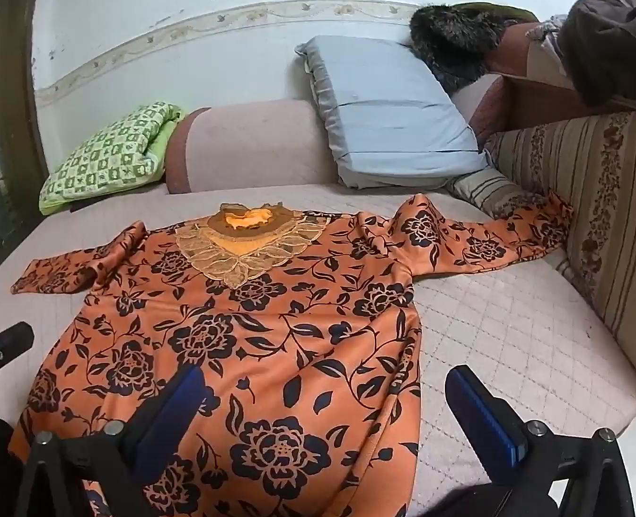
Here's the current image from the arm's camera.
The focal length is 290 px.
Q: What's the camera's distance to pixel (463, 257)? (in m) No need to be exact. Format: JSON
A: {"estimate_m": 0.43}
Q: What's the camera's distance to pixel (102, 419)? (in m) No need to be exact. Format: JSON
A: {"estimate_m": 0.20}
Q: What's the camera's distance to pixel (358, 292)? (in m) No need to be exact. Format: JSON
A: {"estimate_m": 0.37}
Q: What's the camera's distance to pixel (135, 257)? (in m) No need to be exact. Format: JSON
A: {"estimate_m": 0.46}
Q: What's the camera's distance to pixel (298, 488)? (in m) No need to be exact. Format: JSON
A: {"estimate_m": 0.18}
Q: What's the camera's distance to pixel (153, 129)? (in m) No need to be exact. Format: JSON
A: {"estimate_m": 0.78}
